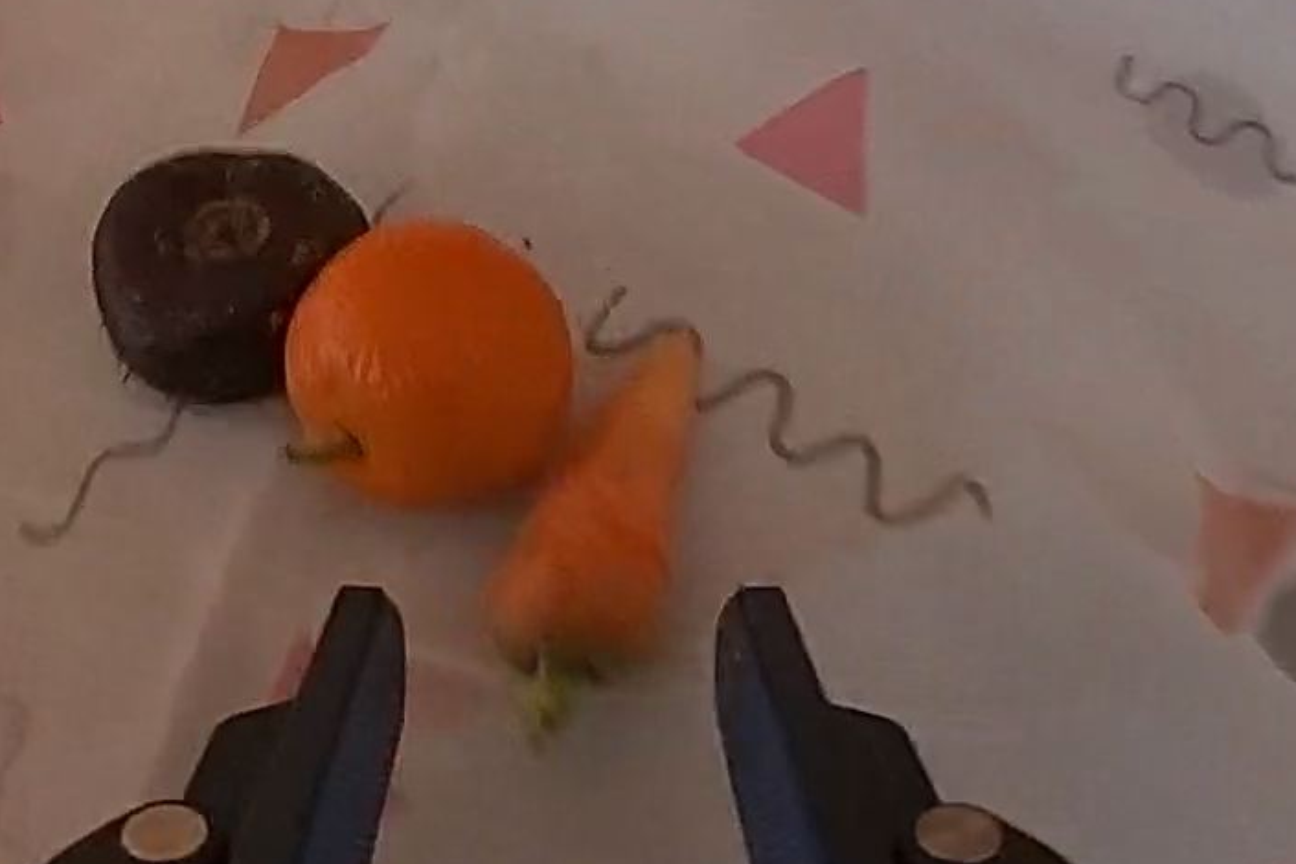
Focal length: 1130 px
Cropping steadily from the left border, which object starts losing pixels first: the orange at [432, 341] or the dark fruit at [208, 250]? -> the dark fruit
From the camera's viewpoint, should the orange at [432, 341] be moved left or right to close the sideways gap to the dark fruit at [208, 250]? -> left
